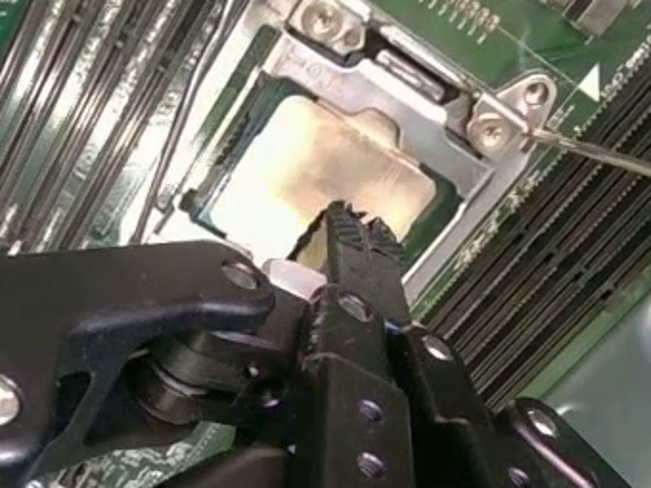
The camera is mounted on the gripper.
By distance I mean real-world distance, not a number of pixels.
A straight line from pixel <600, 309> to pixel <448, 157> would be 6.5 centimeters long.
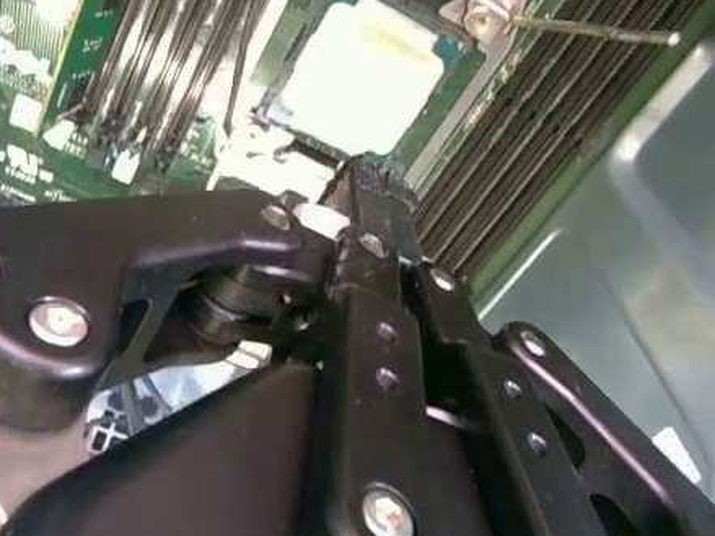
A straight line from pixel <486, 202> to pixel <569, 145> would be 3.5 centimeters long.
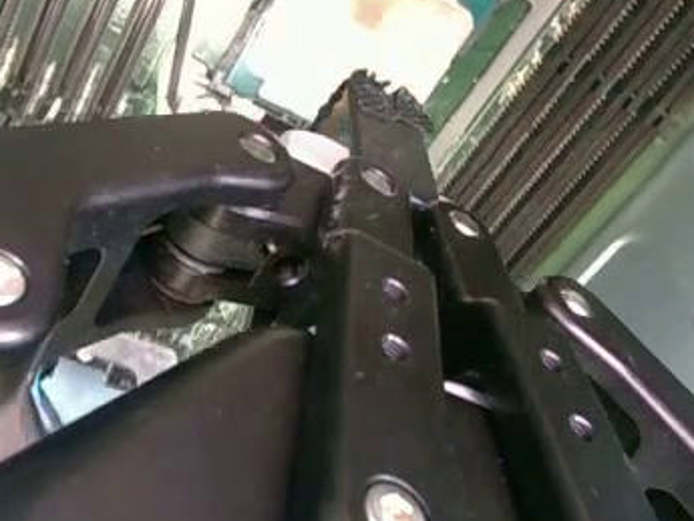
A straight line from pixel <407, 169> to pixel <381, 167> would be 0.9 centimeters long.
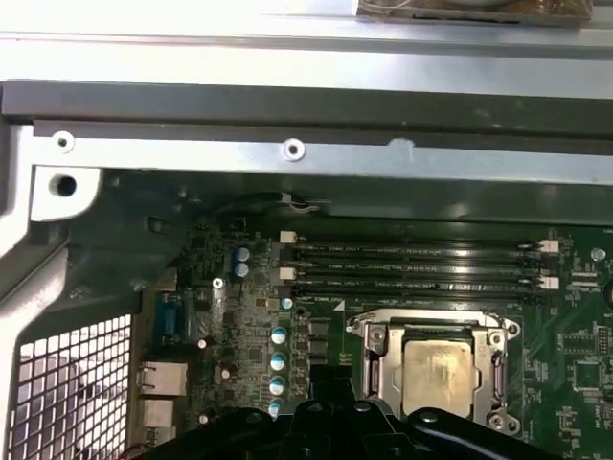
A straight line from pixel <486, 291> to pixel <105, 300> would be 20.1 centimeters long.
